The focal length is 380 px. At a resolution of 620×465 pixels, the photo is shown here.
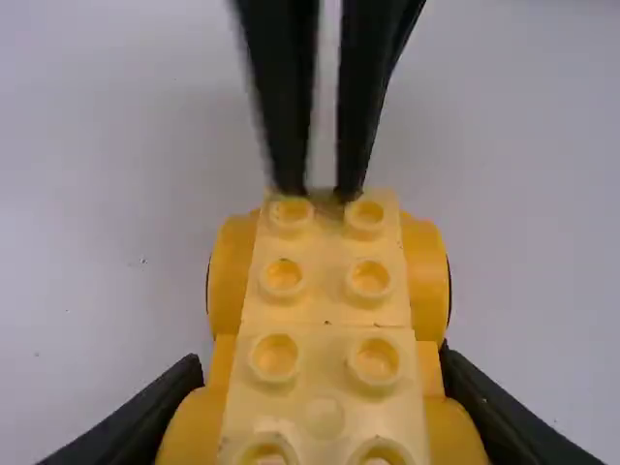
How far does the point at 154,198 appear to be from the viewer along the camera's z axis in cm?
14.0

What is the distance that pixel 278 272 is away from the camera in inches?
2.88

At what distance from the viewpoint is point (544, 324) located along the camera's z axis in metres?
0.11

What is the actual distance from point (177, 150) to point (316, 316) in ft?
0.38

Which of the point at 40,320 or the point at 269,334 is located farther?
the point at 40,320

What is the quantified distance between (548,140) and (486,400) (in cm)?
13.5

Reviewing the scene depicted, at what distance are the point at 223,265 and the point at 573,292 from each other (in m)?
0.11

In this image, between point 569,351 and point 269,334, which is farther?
point 569,351

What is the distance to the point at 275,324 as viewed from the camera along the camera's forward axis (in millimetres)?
66

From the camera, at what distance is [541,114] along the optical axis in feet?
0.56

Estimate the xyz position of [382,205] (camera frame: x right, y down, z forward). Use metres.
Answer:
(0.014, -0.007, 0.082)

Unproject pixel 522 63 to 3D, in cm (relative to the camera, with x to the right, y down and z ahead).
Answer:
(10.9, -9.2, 19.9)

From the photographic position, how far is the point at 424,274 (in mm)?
83

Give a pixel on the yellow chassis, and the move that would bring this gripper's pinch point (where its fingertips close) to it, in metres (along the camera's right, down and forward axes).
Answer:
[325, 334], offset (0.001, -0.018, -0.030)

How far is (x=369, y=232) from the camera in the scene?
77 mm

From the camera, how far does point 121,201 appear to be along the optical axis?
0.455ft

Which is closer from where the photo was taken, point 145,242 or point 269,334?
point 269,334
